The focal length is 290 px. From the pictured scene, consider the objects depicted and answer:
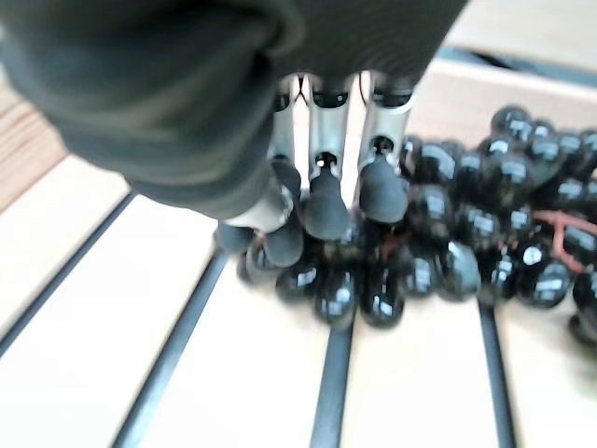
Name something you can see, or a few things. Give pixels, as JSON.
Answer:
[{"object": "dark grapes", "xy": [468, 240]}]

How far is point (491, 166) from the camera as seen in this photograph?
13.5cm

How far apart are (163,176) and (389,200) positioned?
0.077 meters

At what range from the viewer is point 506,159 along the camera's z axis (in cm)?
13.3

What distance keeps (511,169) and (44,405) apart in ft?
0.705

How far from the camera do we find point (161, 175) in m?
0.062

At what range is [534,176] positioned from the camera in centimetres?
14.0

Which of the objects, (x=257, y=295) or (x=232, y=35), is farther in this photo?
(x=257, y=295)

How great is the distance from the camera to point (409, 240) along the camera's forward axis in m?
0.131

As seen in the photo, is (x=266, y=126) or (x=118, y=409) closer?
(x=266, y=126)

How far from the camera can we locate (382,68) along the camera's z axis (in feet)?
0.254

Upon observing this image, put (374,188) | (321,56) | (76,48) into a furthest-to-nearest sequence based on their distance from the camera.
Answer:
(374,188)
(321,56)
(76,48)

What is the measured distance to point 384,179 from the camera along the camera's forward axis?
0.108 metres

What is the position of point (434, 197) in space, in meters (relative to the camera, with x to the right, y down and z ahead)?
(0.063, -0.017, 0.124)

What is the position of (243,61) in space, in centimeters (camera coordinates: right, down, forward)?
(-0.7, -3.2, 5.4)

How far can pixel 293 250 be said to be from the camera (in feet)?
0.374

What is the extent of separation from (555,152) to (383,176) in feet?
0.325

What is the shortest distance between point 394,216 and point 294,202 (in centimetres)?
3.7
